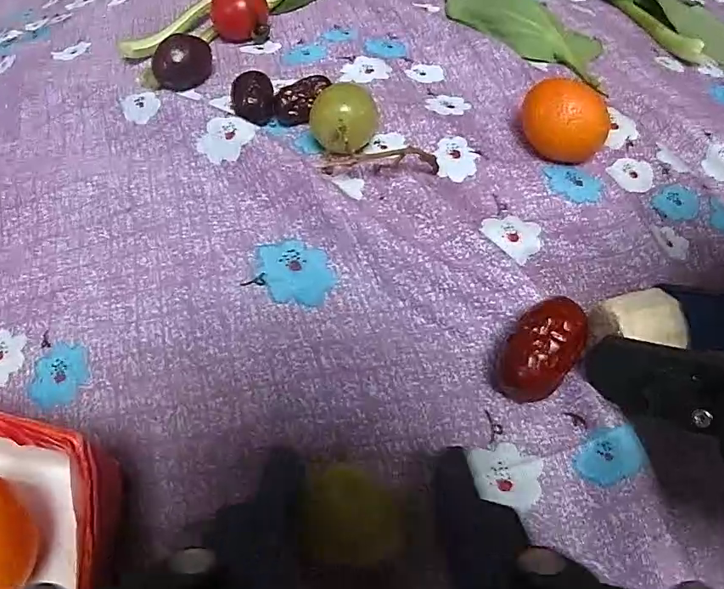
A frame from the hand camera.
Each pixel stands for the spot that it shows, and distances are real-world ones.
- So how far is the spot at (613,3) from the spot at (446,580)?
- About 14.8in
- Given 6in, is the spot at (256,54) nearer the camera than that? Return a boolean.
- False
- Which lies at a shorter distance from the camera: the spot at (342,282) or the spot at (613,3)?
- The spot at (342,282)
